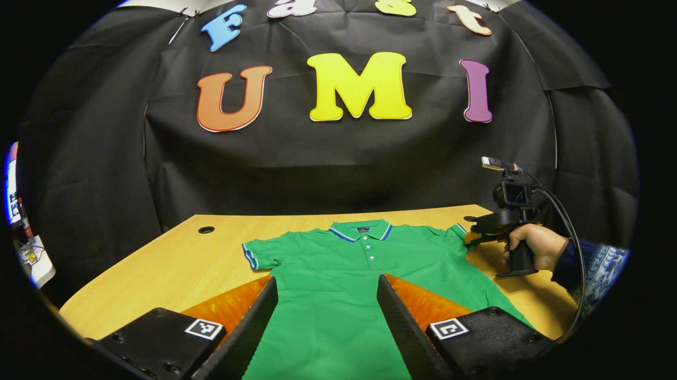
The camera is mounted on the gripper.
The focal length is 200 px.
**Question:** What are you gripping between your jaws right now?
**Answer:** Nothing is gripped, as the jaws are open.

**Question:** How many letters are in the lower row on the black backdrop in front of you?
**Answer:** Three letters.

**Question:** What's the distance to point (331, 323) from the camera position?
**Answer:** ~212 mm

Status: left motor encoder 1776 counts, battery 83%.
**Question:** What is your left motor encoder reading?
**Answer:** The left motor encoder reads 1776 counts.

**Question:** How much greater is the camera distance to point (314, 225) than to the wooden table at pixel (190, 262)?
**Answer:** ~230 mm

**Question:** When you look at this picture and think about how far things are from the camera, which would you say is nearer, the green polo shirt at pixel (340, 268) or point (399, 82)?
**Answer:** the green polo shirt at pixel (340, 268)

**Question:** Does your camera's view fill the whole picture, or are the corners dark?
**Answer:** The corners are dark, because the wide-angle view is rounded at the edges.

